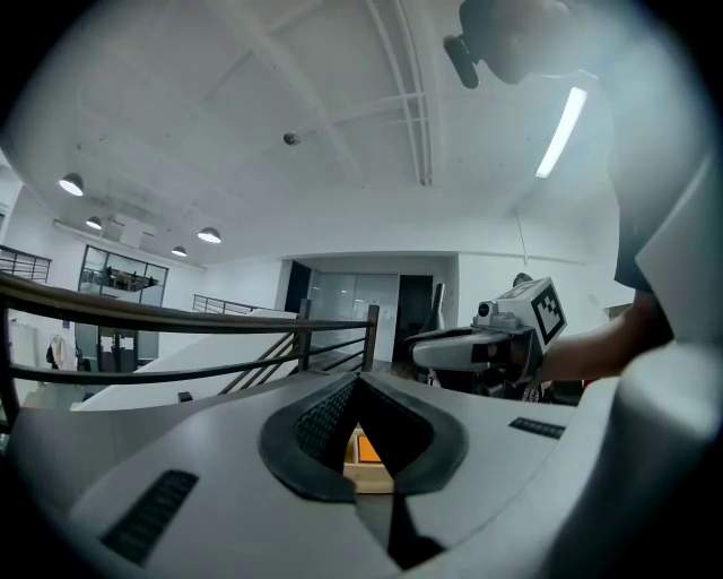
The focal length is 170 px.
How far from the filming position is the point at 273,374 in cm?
252.2

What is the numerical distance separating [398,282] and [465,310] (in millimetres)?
2599

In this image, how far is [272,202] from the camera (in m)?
3.744

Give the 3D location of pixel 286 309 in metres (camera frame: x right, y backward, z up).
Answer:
(-1.844, -4.161, -0.486)

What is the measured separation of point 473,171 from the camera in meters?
2.134

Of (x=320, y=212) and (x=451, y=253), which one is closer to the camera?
(x=451, y=253)

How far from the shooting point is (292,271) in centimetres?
438.8

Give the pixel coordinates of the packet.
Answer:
(365, 449)

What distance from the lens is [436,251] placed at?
2.457 metres

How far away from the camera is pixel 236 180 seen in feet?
9.353

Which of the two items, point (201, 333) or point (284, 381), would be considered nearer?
point (201, 333)

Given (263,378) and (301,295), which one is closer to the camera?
(263,378)

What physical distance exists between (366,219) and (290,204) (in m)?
2.151

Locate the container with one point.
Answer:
(369,478)

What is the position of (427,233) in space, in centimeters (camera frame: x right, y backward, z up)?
(110.2, -254.3, 90.9)

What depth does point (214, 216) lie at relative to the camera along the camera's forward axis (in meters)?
3.967

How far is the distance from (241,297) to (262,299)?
1.005m

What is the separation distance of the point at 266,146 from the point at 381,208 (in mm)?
2321

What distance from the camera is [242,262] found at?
449.0cm
